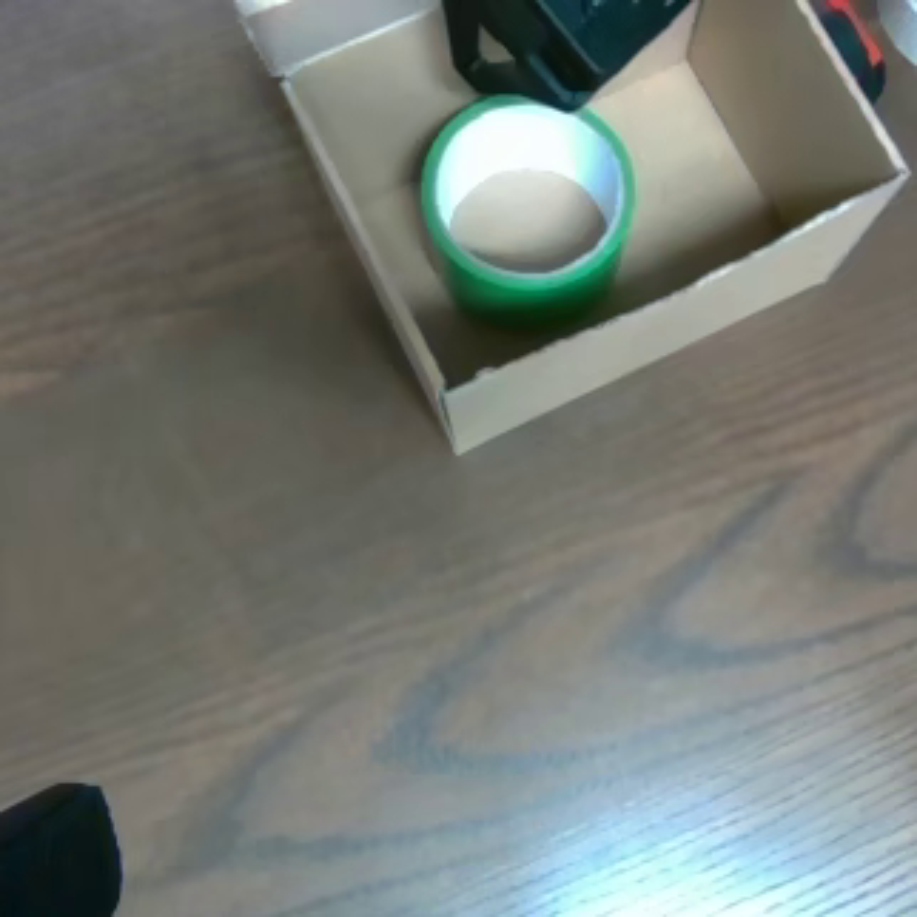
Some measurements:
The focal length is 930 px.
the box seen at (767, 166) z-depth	42.1 cm.
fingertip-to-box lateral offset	10.6 cm right.
